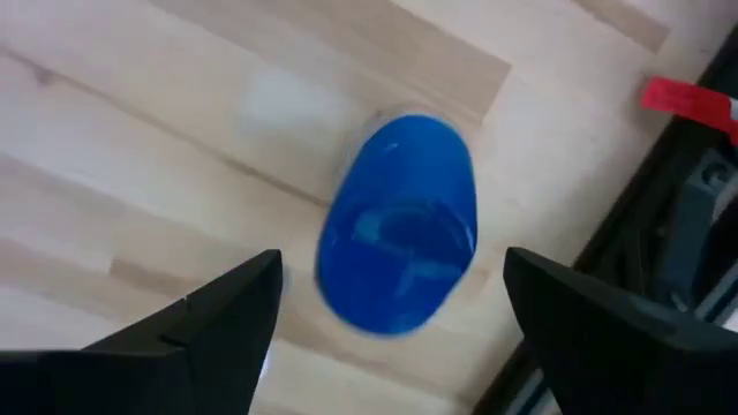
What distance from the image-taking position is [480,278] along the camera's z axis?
0.680 feet

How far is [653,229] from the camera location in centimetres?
17.1

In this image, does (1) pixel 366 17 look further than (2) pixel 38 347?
No

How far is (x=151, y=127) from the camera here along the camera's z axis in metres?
0.181

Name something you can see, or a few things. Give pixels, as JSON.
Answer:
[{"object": "blue medicine bottle", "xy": [398, 223]}]

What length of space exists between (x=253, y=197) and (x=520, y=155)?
0.136 metres

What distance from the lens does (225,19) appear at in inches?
6.51

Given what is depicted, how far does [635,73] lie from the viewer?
0.171m

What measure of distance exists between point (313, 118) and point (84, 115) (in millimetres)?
110

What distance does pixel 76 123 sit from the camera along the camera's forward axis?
18.1cm

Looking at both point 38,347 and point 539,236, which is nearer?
point 539,236

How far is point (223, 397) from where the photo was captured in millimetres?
70

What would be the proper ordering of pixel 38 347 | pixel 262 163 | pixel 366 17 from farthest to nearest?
pixel 38 347 → pixel 262 163 → pixel 366 17

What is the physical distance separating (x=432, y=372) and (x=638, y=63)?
0.643 ft

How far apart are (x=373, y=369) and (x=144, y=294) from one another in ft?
0.458

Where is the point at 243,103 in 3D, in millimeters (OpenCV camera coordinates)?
(-59, -49, 177)

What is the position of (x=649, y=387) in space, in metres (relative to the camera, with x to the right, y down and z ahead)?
(0.047, 0.030, 0.062)

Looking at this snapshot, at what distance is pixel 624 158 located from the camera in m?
0.184
